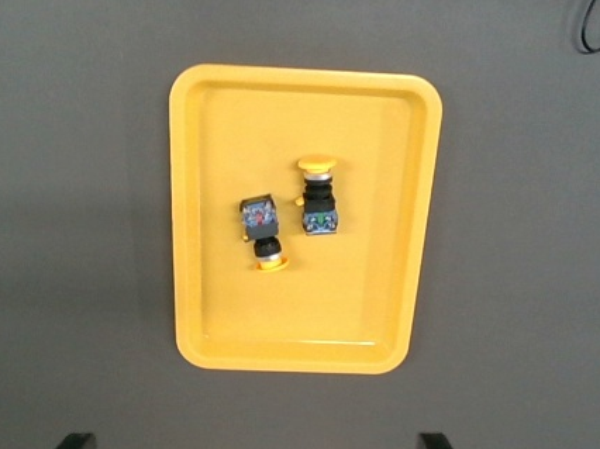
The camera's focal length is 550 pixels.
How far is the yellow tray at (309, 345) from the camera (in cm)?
61.2
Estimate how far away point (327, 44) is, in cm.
53.6
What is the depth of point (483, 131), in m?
0.57
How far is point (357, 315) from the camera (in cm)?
63.9
